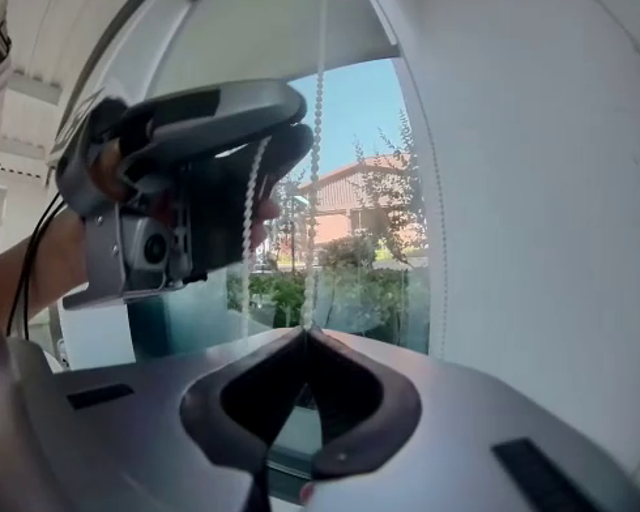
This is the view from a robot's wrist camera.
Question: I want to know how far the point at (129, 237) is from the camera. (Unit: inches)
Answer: 3.5 inches.

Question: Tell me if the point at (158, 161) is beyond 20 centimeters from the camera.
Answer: No.

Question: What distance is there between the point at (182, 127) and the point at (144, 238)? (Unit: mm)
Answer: 68 millimeters.

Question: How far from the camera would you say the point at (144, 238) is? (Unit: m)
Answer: 0.092 meters.

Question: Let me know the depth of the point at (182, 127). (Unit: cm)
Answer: 7.1 centimeters.

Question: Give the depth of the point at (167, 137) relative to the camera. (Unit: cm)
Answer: 7.2 centimeters.

